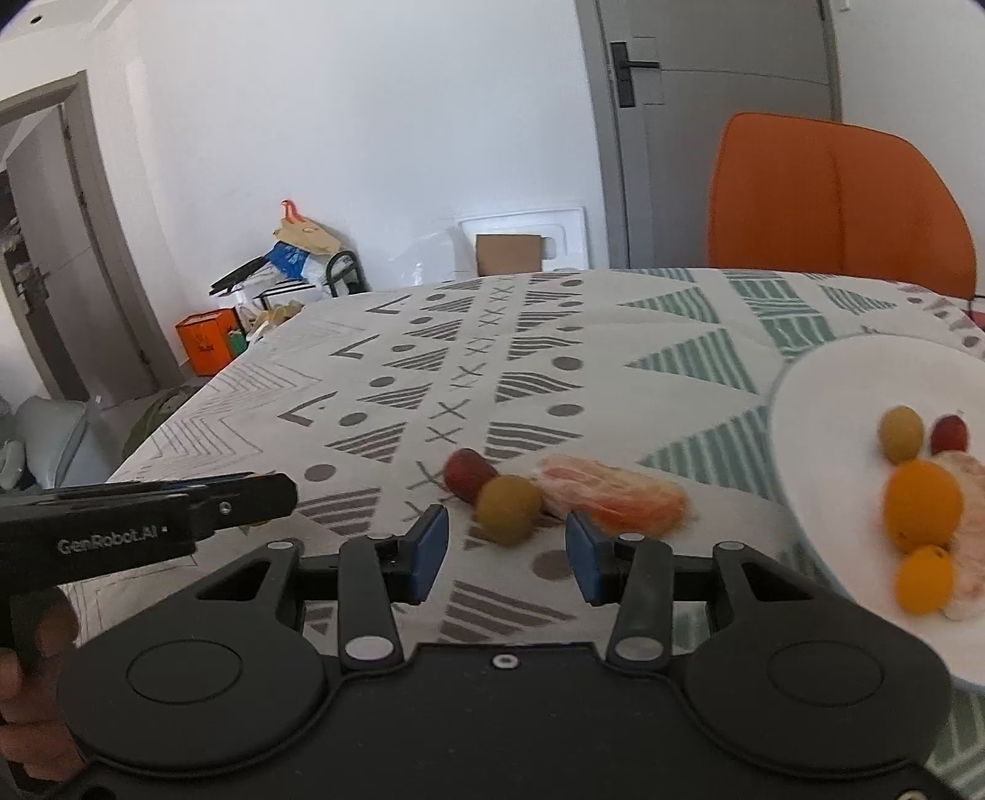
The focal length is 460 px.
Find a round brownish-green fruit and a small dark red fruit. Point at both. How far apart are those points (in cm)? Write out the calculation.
Round brownish-green fruit: at (508, 506), depth ≈ 17.4 cm
Small dark red fruit: at (466, 471), depth ≈ 19.2 cm
Difference across the image ≈ 2.1 cm
Depth difference = 19.2 - 17.4 = 1.8 cm
Straight-line distance = √(difference across the image² + depth difference²) = √(2.1² + 1.8²) = 2.8 cm
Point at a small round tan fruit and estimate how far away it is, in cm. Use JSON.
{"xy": [900, 426], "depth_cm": 15.0}
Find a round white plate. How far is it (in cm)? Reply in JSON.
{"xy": [832, 398], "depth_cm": 17.6}
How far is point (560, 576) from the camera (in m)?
0.163
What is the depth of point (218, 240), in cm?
178.9
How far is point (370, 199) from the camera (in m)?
1.578
